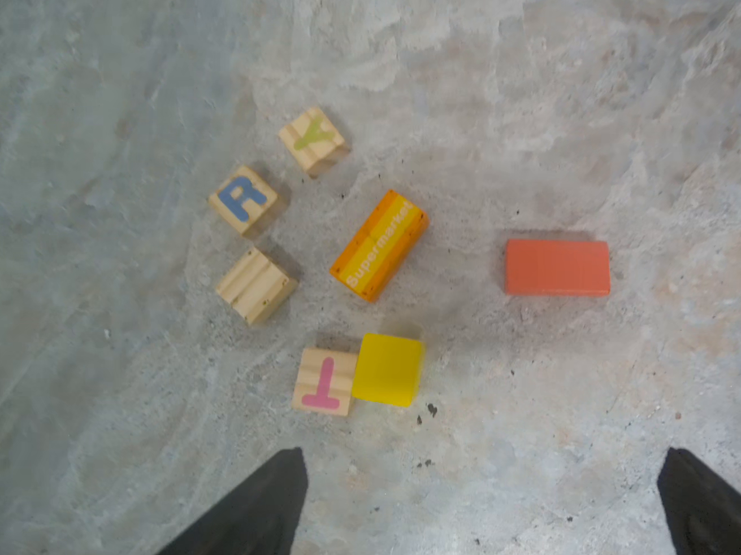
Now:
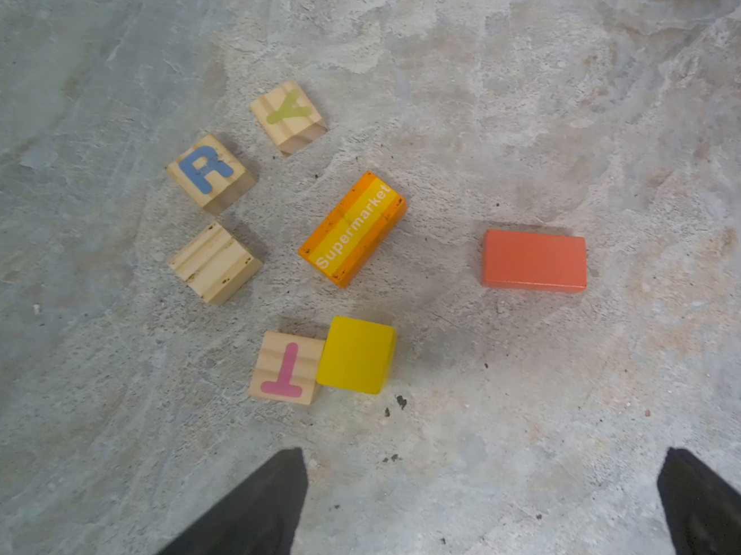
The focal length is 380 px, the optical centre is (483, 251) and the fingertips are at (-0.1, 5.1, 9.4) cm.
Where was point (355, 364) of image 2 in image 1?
[386, 376]
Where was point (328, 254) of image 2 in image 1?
[357, 272]
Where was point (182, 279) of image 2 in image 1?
[228, 302]
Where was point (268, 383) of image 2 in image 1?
[308, 395]
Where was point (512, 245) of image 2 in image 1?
[533, 253]
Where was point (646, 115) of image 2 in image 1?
[669, 108]
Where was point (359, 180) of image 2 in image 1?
[383, 198]
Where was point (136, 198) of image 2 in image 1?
[183, 228]
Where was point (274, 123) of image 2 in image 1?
[300, 149]
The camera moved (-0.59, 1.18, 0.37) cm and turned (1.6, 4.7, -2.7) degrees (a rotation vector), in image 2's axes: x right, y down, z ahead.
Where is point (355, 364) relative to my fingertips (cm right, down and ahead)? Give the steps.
Same point in image 1: (386, 376)
Lens distortion: small
Corrected for the turn = (386, 376) rotated by (-1.6, -4.7, 2.7) degrees = (345, 386)
Shift in y = 386 - 364 = 22 px
Pixels from centre = 386 - 251 = 135 px
Depth = (focal length · move down - pixels from centre · move ahead) / shift = (380 · 1.18 - 135 · 0.37) / 22 = (448.4 - 49.95) / 22 = 398.45 / 22 = 18.1 cm
Right of the camera ≈ -6.1 cm
Down from the camera ≈ 5.0 cm
From the fingertips = (right, down, depth) - fingertips = (-6.1, 5.0, 18.1) - (-0.1, 5.1, 9.4) = (-6.0, -0.1, 8.7) cm
Would closing now pinch that exact spot? no
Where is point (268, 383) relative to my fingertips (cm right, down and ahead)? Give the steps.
Same point in image 1: (308, 395)
Lens distortion: small
Corrected for the turn = (308, 395) rotated by (-1.6, -4.7, 2.7) degrees = (259, 404)
Shift in y = 404 - 383 = 21 px
Pixels from centre = 404 - 251 = 153 px
Depth = (focal length · move down - pixels from centre · move ahead) / shift = (380 · 1.18 - 153 · 0.37) / 21 = (448.4 - 56.61) / 21 = 391.79 / 21 = 18.7 cm
Right of the camera ≈ -10.5 cm
Down from the camera ≈ 5.9 cm
From the fingertips = (right, down, depth) - fingertips = (-10.5, 5.9, 18.7) - (-0.1, 5.1, 9.4) = (-10.4, 0.8, 9.3) cm
Would closing now pinch that exact spot? no
